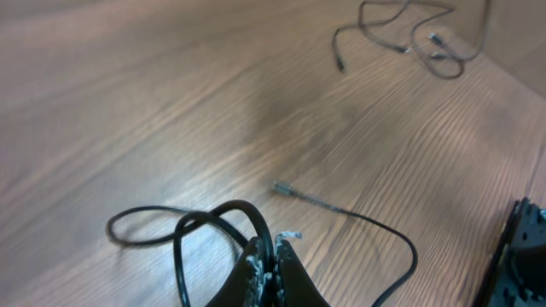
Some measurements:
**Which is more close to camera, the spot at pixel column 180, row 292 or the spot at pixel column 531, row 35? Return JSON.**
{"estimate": "spot at pixel column 180, row 292"}

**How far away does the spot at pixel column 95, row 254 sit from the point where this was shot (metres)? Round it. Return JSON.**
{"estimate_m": 0.29}

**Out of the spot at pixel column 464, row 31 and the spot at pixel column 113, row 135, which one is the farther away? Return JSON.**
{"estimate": "spot at pixel column 464, row 31"}

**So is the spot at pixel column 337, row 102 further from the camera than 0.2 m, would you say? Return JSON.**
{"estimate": true}

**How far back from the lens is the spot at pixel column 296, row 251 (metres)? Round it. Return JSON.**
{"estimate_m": 0.34}

